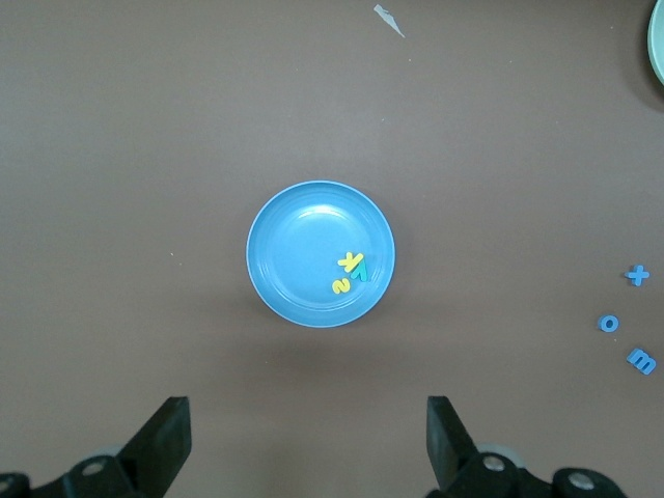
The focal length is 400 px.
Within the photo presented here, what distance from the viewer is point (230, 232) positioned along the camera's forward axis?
55.5 centimetres

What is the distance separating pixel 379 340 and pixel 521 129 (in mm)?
349

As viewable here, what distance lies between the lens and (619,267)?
1.842ft

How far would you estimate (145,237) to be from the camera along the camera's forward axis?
21.86 inches

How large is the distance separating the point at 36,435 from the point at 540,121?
2.770 feet

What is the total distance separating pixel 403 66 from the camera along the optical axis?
530 millimetres

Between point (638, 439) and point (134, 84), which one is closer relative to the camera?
point (134, 84)

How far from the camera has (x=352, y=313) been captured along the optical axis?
54.5 cm

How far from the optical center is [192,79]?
0.53 m

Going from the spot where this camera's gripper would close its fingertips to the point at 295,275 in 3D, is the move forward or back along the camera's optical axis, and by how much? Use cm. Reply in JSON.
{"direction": "forward", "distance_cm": 39.0}

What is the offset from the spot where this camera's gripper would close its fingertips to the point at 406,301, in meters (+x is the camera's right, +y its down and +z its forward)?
(0.110, 0.005, 0.402)

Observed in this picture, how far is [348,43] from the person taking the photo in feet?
1.73

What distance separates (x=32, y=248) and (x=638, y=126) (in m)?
0.85

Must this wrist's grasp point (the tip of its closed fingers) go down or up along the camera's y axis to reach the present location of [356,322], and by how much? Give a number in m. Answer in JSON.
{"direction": "down", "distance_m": 0.035}

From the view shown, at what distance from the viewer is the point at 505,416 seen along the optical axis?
586 mm

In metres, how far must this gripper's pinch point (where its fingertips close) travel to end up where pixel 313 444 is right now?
0.48

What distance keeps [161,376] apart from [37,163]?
33.9 cm

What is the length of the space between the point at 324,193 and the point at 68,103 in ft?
1.19

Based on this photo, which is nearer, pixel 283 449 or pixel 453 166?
pixel 453 166

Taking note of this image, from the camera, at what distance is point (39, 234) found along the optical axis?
0.55m

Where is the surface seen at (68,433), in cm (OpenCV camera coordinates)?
(-39.3, 26.5, 58.8)

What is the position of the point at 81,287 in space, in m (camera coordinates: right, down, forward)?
(-0.358, 0.049, 0.563)

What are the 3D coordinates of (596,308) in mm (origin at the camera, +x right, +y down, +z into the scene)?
(372, 79, 568)

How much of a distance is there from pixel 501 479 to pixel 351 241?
0.46 meters
